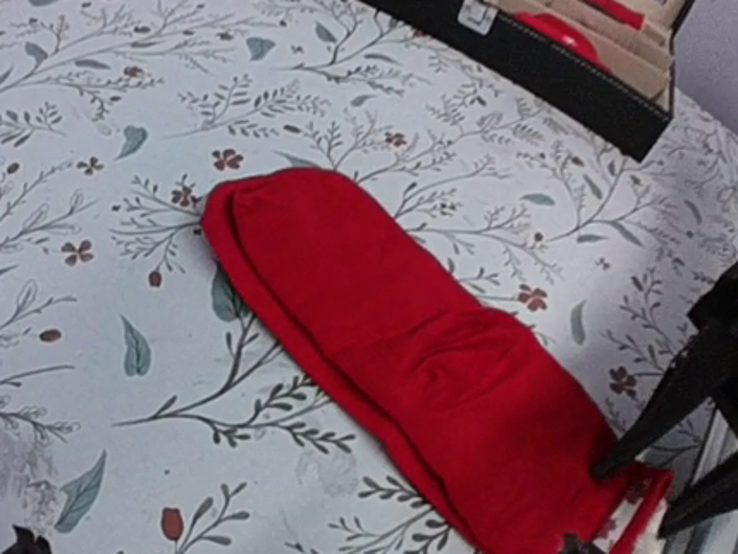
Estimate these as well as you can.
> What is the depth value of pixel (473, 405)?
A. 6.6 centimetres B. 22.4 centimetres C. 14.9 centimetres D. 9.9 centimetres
B
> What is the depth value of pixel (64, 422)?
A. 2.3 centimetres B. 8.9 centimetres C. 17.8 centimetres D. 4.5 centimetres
C
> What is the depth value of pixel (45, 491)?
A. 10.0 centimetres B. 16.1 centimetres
B
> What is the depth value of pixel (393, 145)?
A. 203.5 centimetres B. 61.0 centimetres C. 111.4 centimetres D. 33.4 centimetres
D
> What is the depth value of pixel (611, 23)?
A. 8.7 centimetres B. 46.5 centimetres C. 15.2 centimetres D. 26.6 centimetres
B
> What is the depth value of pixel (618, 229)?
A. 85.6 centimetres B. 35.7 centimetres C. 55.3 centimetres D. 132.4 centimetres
B
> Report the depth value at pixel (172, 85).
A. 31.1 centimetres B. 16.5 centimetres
A
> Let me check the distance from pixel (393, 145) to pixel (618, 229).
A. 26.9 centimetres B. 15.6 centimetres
B
